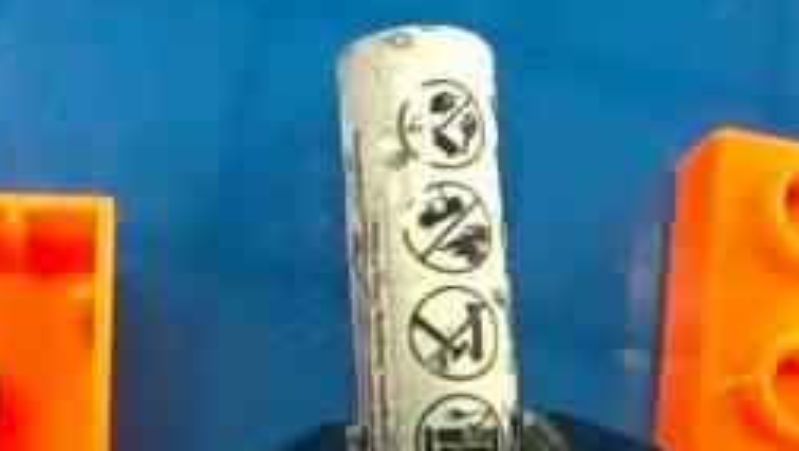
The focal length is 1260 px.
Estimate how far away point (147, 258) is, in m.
0.12
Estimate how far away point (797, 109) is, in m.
0.14
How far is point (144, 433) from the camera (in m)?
0.12
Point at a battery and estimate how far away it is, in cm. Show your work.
Position in the image: (429, 233)
Edges: (356, 321), (511, 311)
Apparent span = sqrt((511 - 356)**2 + (321 - 311)**2) = 155 px
Real span ~ 1.3 cm
Distance from the camera = focal length * real span / apparent span = 1260 * 1.3 / 155 = 10.6 cm
